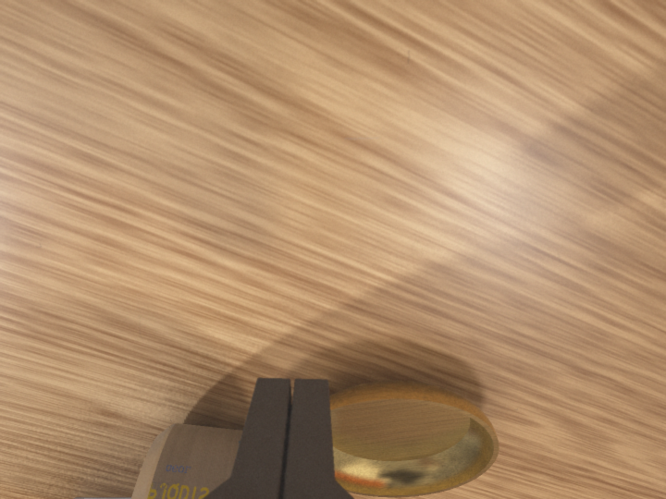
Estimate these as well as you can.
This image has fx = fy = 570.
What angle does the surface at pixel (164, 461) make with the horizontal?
72 degrees

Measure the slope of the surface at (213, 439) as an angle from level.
51 degrees

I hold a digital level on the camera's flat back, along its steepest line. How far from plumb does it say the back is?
46 degrees

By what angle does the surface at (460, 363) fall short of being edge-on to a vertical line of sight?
90 degrees

